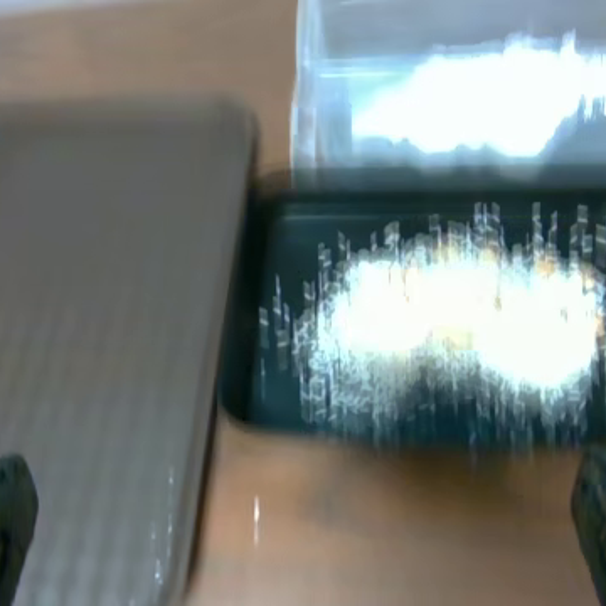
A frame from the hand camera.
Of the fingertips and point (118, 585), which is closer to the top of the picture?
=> the fingertips
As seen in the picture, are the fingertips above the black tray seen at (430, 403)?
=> nope
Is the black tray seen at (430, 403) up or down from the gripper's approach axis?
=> down
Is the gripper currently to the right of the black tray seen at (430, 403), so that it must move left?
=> nope
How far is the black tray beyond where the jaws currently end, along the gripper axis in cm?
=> approx. 20.2 centimetres
